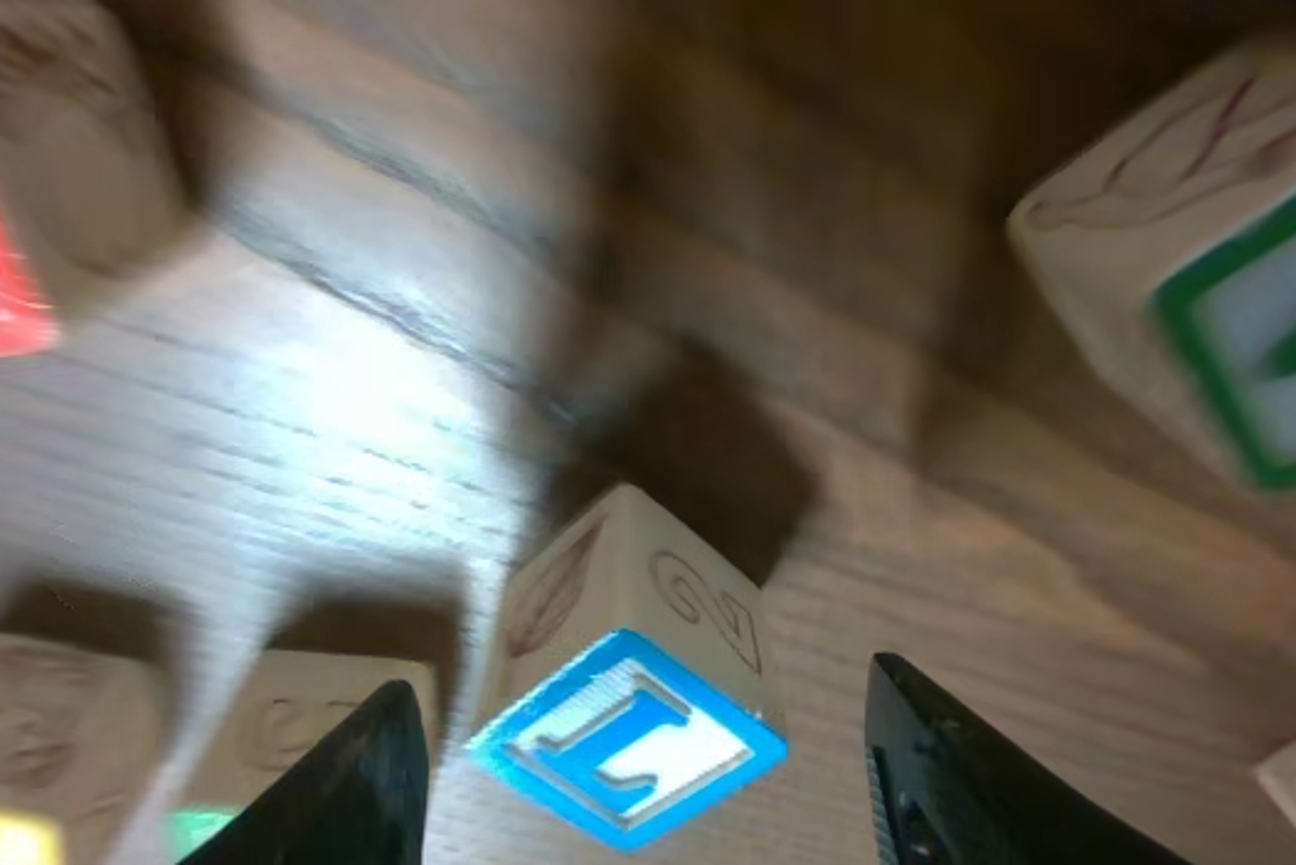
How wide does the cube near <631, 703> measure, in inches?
~1.7 in.

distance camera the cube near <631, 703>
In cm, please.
~9.5 cm.

